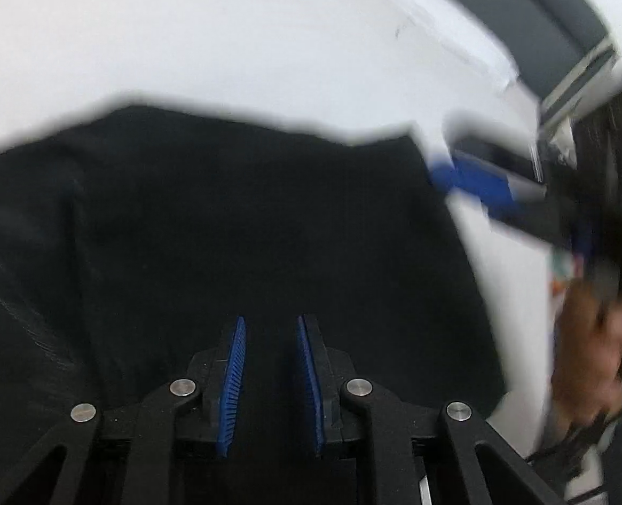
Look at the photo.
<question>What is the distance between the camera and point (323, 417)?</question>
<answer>2.8 inches.</answer>
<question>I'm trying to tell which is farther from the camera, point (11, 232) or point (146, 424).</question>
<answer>That's point (11, 232).</answer>
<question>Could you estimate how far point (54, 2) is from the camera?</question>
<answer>Depth: 7.8 inches.</answer>
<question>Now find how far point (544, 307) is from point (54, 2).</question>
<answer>Looks like 27.9 inches.</answer>
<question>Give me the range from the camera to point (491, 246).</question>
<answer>Around 13.3 inches.</answer>
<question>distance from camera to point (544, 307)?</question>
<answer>14.2 inches, roughly.</answer>
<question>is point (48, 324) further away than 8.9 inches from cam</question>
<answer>No</answer>
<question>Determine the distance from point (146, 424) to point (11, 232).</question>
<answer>Around 4.4 inches, point to point.</answer>
